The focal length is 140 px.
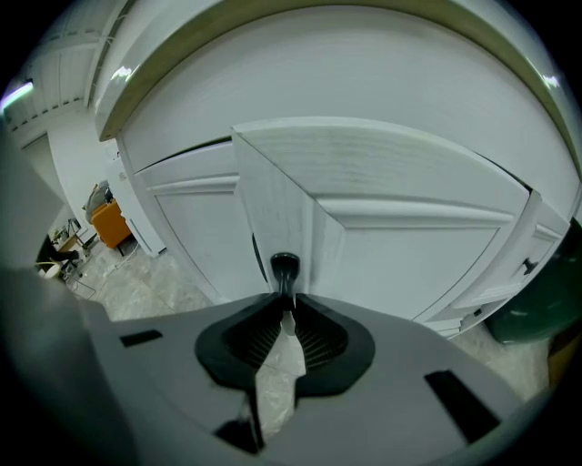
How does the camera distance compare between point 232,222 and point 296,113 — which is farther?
point 232,222

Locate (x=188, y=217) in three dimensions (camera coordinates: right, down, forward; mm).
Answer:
(-158, -16, 185)

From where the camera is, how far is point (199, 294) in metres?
0.651

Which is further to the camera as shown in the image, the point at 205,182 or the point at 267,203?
the point at 205,182

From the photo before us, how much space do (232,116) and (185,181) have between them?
0.105m

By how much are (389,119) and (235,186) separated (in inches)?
5.38

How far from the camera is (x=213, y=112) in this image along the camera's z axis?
8.5 centimetres

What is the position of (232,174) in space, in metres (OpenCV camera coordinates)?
(-0.055, -0.051, 0.120)

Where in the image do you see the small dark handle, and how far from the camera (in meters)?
[285,267], 0.100 meters

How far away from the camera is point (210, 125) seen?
9.2 cm

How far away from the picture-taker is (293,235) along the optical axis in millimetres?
96

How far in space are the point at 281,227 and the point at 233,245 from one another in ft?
0.405

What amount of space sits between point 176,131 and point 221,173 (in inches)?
2.83

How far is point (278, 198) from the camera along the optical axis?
8.5cm

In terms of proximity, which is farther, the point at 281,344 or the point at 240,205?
the point at 281,344

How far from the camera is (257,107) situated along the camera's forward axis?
0.256ft

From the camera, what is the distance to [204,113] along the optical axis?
0.086m

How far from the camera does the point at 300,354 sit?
1.365 ft
